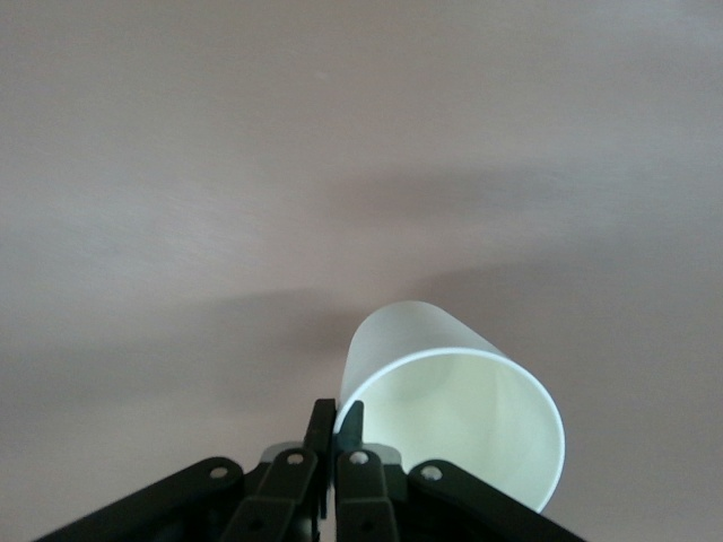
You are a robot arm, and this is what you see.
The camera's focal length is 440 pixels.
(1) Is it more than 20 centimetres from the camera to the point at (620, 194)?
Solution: yes
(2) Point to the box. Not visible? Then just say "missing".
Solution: missing
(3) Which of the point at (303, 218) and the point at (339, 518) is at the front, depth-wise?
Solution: The point at (339, 518), it seems.
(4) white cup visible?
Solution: yes
